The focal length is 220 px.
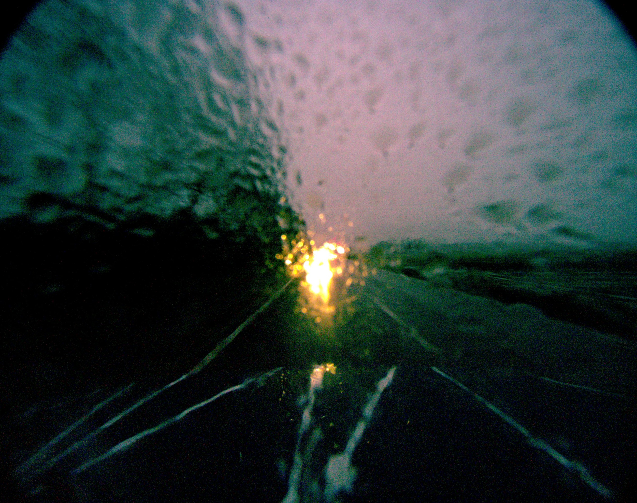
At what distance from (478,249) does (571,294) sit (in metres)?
17.4

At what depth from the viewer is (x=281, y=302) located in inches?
297

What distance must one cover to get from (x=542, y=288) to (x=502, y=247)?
18.7 meters

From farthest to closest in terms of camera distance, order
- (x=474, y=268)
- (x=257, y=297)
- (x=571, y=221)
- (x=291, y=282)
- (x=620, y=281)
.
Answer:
(x=474, y=268)
(x=620, y=281)
(x=291, y=282)
(x=257, y=297)
(x=571, y=221)

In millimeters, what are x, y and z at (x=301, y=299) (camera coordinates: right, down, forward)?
(-629, 1619, 7920)

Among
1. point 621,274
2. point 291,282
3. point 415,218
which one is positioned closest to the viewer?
point 415,218

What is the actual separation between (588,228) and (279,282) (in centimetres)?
1316

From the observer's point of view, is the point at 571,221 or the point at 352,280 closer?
the point at 571,221

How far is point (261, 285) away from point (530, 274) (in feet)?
92.0

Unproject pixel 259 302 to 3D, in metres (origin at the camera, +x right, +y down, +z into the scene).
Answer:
(-2.18, 1.77, 8.13)

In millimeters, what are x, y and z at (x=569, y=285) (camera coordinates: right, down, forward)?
(18644, 2349, 16727)

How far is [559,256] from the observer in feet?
181

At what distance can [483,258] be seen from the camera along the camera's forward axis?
190 feet

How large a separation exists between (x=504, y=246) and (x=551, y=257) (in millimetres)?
73962

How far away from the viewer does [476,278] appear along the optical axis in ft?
71.1

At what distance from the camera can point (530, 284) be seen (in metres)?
17.3

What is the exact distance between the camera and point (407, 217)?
236 centimetres

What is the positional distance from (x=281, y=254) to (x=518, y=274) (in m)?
32.4

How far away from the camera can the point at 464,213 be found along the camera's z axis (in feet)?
7.20

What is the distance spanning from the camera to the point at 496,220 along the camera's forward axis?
2116 mm

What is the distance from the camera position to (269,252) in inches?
1313

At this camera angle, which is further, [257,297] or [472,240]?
[257,297]

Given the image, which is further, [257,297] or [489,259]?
[489,259]
